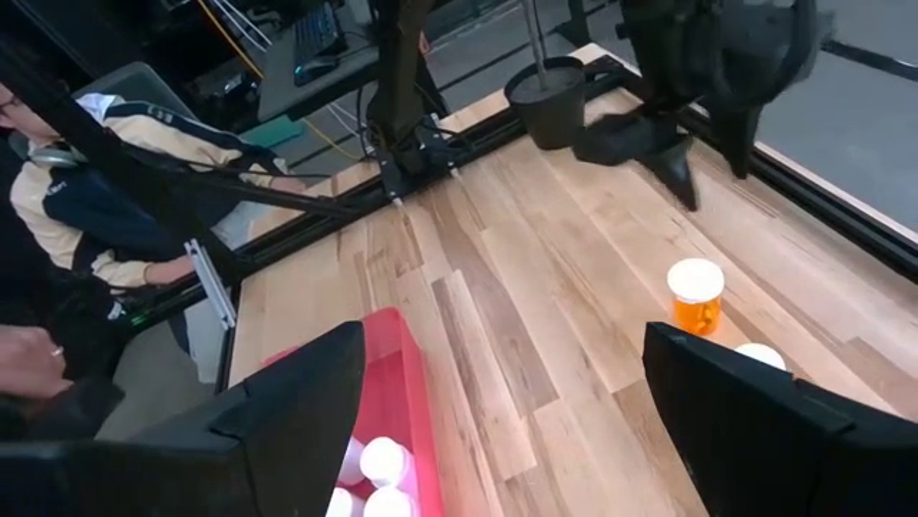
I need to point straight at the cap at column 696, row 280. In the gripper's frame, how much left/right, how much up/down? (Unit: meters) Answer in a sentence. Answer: In the gripper's frame, pointing the fingers straight at the cap at column 696, row 280 calls for a shift of 0.189 m to the right and 0.104 m down.
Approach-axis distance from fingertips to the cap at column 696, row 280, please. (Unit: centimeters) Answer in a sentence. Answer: Projected onto the approach axis, the distance from the fingertips to the cap at column 696, row 280 comes to 27.6 cm.
